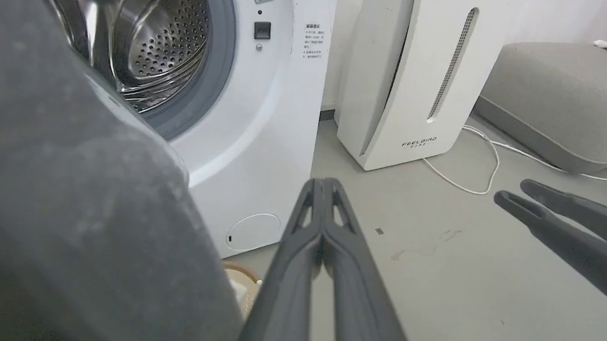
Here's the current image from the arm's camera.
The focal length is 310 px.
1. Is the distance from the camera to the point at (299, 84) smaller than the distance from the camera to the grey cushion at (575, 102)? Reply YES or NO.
YES
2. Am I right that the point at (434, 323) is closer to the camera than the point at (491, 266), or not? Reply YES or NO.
YES
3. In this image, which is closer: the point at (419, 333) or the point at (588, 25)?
The point at (419, 333)
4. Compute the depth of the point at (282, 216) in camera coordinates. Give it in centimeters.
About 63.0 centimeters
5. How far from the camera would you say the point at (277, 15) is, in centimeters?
About 39.2 centimeters
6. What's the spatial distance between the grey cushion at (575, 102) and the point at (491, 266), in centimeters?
About 64.8 centimeters
